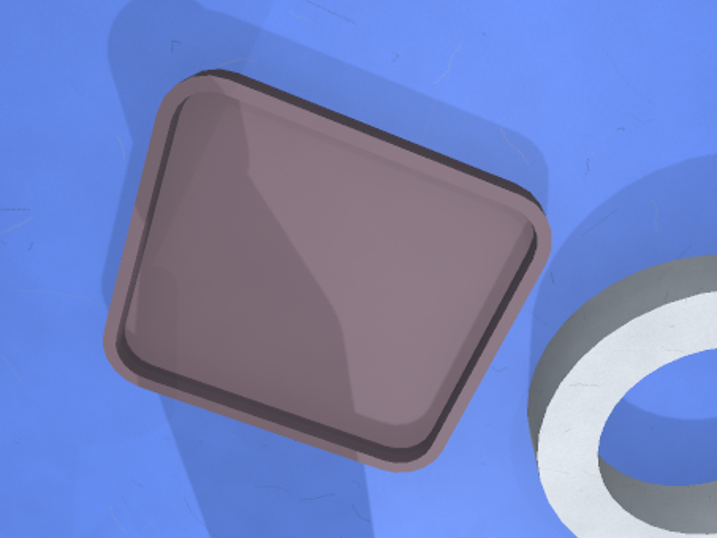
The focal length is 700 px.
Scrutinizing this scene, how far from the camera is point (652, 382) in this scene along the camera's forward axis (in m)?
0.241

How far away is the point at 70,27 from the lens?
0.206 meters

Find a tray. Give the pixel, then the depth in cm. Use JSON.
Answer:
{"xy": [317, 272], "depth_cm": 23.0}

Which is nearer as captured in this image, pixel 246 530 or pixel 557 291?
pixel 557 291

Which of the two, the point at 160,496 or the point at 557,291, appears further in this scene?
the point at 160,496

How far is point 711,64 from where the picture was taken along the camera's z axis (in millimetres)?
196

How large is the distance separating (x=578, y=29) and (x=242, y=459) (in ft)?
0.629

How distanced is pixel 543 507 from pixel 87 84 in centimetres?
22.1

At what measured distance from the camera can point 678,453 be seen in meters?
0.253

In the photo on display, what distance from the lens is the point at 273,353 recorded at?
244 millimetres

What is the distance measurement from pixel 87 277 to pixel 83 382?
44mm

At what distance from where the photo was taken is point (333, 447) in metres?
0.249

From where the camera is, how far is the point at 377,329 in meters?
0.237

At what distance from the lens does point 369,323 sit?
23.6 cm

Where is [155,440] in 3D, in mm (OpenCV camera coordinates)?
(-78, 66, 269)

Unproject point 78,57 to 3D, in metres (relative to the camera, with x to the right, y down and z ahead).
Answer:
(-0.083, -0.063, 0.209)

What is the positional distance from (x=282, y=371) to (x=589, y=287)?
0.358 feet
